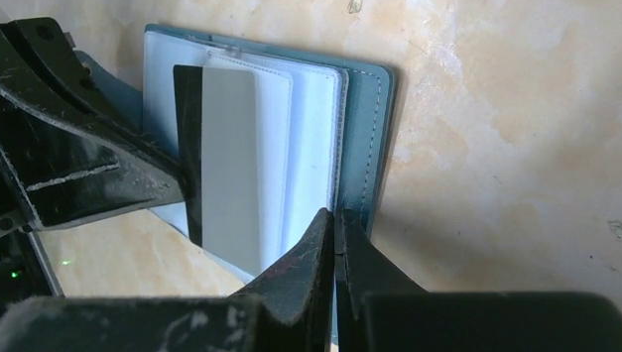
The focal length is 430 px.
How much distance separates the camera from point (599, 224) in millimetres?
100

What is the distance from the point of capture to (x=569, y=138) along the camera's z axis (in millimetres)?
102

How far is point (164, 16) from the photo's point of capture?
230 mm

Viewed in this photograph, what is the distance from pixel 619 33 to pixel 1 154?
0.245 meters

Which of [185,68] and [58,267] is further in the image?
[58,267]

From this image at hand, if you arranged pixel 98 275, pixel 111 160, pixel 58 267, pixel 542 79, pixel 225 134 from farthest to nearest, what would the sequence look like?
pixel 58 267 > pixel 98 275 > pixel 111 160 > pixel 225 134 > pixel 542 79

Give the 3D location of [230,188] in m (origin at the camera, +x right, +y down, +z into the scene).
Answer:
(-0.034, 0.005, 0.187)

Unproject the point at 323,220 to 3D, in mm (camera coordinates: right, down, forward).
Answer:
(4, 13, 129)

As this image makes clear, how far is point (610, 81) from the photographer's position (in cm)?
9.4

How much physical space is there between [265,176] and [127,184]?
0.260 feet

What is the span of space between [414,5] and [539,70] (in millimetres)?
44

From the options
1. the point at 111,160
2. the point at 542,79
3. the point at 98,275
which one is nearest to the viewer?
the point at 542,79

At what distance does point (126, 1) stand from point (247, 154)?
5.95 inches

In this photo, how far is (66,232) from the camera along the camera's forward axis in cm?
37.2

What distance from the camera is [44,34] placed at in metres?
0.224

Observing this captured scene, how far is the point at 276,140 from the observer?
164 mm

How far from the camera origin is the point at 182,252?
0.243m

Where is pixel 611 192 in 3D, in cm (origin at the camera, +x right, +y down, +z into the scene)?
(7.3, 0.4, 9.7)

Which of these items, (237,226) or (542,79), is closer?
(542,79)

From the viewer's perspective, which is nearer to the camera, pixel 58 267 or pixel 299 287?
pixel 299 287

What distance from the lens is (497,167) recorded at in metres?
0.116

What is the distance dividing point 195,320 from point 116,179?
7.73 inches

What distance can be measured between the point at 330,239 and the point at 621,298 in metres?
0.074
